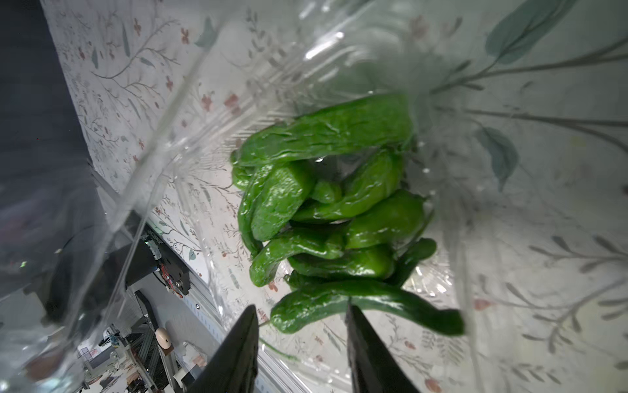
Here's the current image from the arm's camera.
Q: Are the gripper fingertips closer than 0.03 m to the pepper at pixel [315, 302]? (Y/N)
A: Y.
